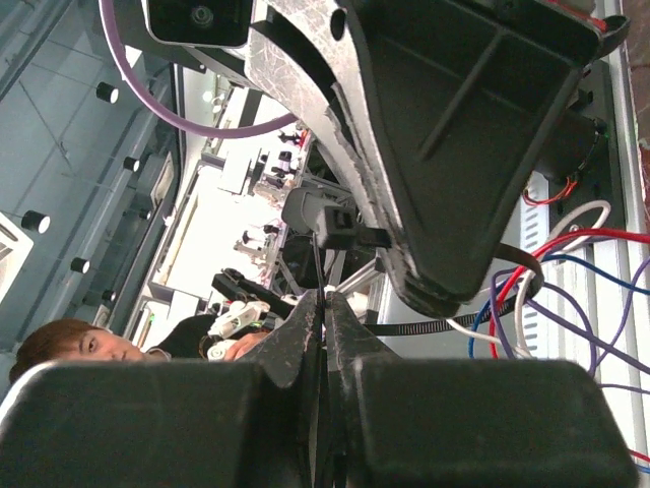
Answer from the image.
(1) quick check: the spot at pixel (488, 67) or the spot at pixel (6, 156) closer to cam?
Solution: the spot at pixel (488, 67)
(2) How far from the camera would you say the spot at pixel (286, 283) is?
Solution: 3.31 m
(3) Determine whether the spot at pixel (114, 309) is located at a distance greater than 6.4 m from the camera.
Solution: nope
